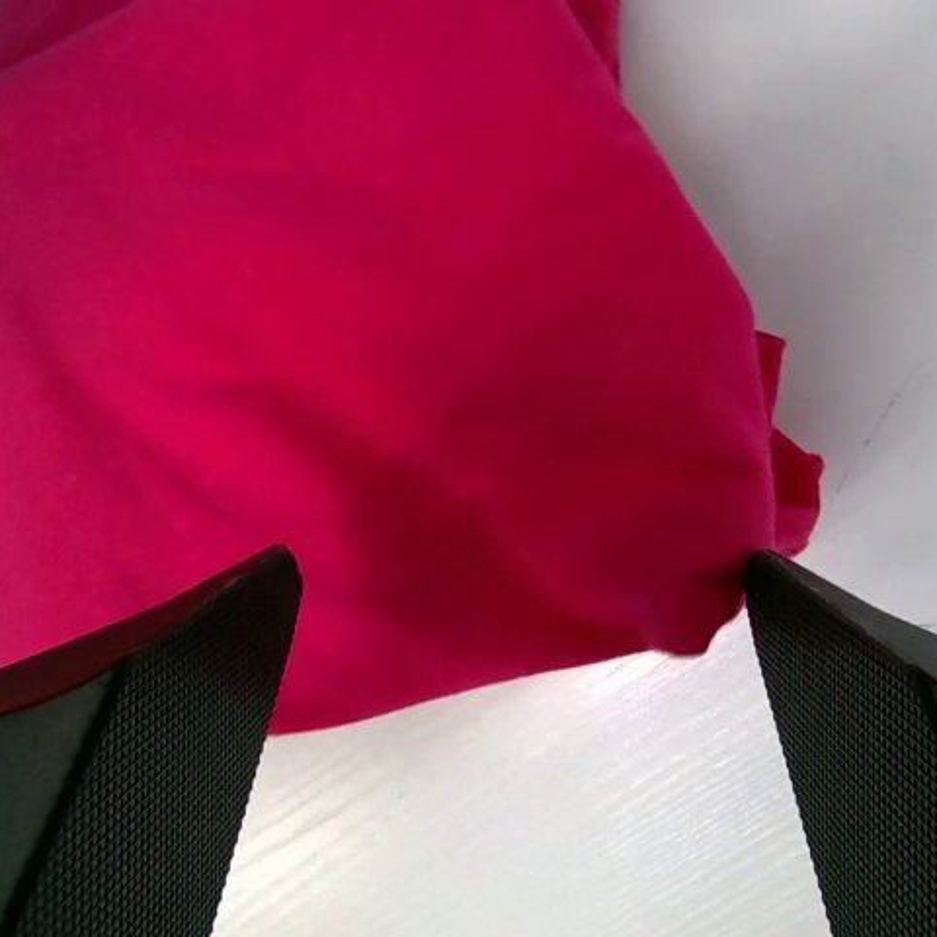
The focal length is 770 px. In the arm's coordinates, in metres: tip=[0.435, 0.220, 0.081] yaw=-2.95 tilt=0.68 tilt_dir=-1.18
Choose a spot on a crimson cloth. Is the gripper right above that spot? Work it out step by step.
Crimson cloth: pixel (348, 282)
Spot straight below the gripper: (528, 539)
Offset right in the picture: about -0.042 m
Offset up in the picture: about 0.053 m
Picture right, in the arm's axes = (cos(yaw), sin(yaw)) = (cos(-2.95), sin(-2.95)) = (-0.982, -0.190)
Picture up, in the arm's axes = (-sin(yaw), cos(yaw)) = (0.190, -0.982)
Move = offset right * picture right + offset up * picture up = -0.042 * (-0.982, -0.190) + 0.053 * (0.190, -0.982) = (0.051, -0.044) m
Goal = tip + move = (0.435, 0.220) + (0.051, -0.044) = (0.486, 0.176) m
Length of the move = sqrt(0.051^2 + (-0.044)^2) = 0.067 m
Lined up (within 0.02 m)? 0.067 >= 0.02, so no
